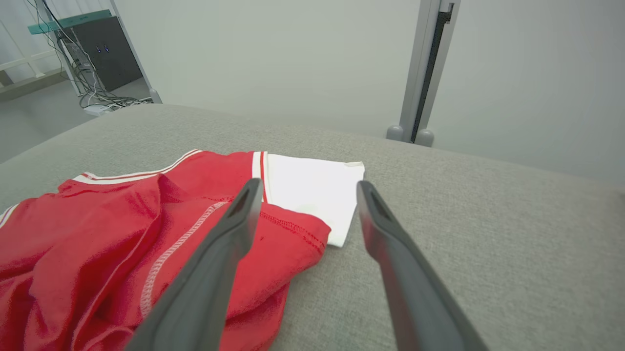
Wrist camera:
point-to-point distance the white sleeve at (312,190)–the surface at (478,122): 18 inches
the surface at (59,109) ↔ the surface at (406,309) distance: 96 inches
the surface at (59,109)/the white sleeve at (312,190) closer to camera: the white sleeve at (312,190)
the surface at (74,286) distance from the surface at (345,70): 23 inches
